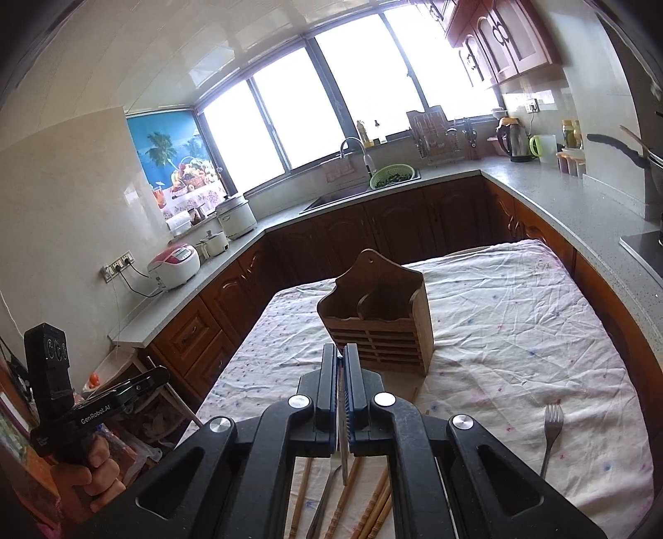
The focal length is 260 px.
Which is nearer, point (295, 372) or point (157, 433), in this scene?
point (295, 372)

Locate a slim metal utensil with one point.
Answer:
(343, 456)

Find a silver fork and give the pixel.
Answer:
(550, 431)

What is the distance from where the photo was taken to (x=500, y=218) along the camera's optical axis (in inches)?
39.55

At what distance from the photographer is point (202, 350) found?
3.589ft

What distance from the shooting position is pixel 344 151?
1809 millimetres

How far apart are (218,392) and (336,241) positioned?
124.9 centimetres

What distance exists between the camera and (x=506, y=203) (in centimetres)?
86.4

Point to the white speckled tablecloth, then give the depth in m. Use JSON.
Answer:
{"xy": [517, 331], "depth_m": 0.334}

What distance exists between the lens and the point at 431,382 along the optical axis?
13.36 inches

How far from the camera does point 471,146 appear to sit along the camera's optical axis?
1321 mm

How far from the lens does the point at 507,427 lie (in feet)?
0.74

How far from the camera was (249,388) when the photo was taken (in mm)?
465

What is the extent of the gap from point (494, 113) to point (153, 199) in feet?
8.47

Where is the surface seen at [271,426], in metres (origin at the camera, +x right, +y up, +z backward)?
(-0.020, -0.043, -0.067)

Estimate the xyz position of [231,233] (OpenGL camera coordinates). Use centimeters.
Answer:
(-78.6, 38.4, -176.6)

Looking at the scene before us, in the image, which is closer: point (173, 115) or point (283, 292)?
point (283, 292)

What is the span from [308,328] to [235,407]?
0.786 ft

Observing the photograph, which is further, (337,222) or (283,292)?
(337,222)

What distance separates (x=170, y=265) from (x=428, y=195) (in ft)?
4.78
